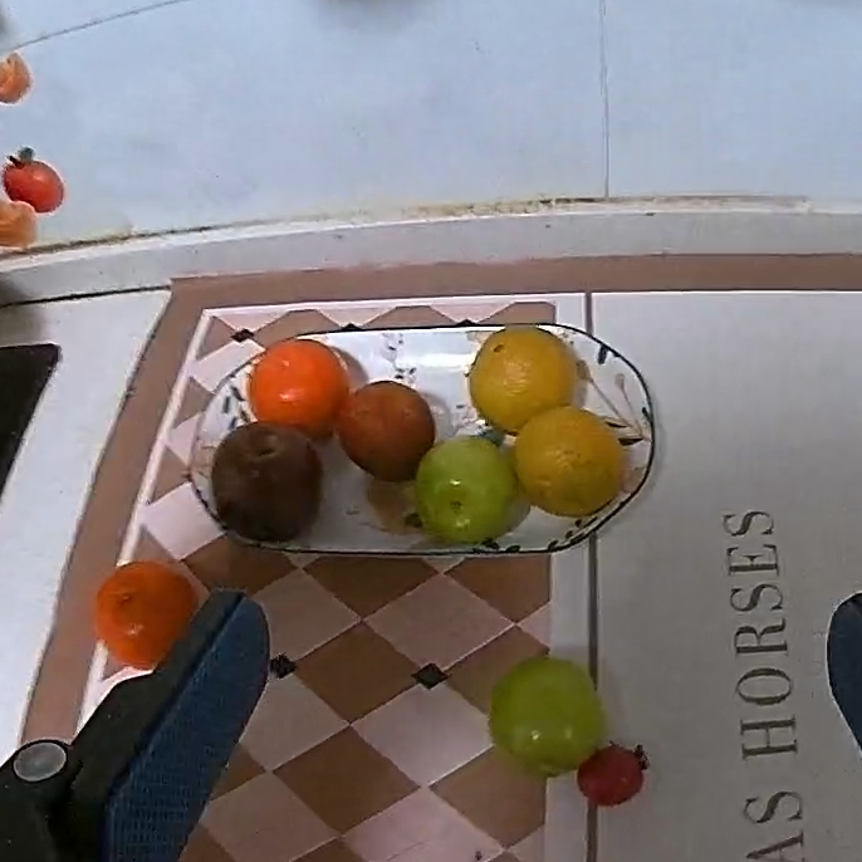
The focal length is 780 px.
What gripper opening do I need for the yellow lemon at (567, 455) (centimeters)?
Around 5.4cm.
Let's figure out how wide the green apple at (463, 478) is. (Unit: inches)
Around 2.0in.
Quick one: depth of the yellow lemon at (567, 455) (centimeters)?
Around 39.0cm.
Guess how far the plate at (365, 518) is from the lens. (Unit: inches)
Around 17.0in.
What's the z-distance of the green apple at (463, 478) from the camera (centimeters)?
Around 38.5cm.
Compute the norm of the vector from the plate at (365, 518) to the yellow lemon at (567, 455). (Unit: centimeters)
Around 12.8cm.
